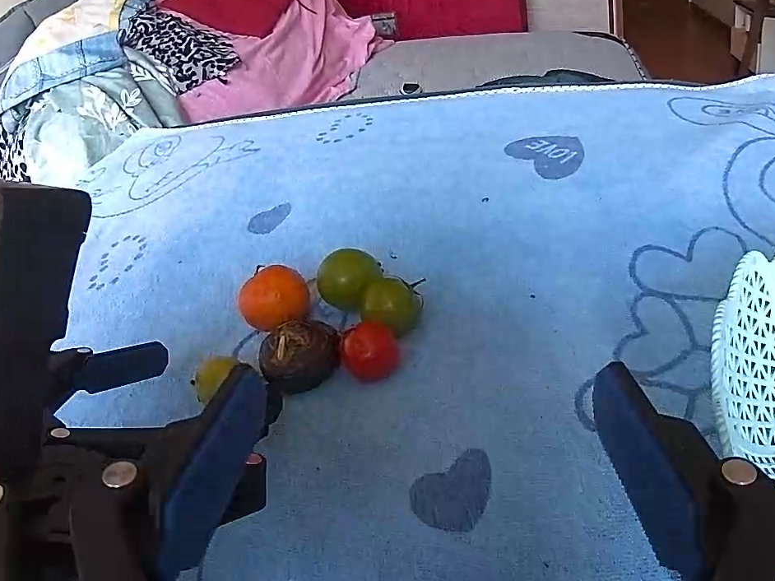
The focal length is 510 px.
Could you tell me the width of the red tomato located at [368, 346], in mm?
26 millimetres

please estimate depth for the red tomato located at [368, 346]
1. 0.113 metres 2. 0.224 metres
2. 0.224 metres

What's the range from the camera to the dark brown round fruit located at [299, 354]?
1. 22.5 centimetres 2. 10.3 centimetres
1. 22.5 centimetres

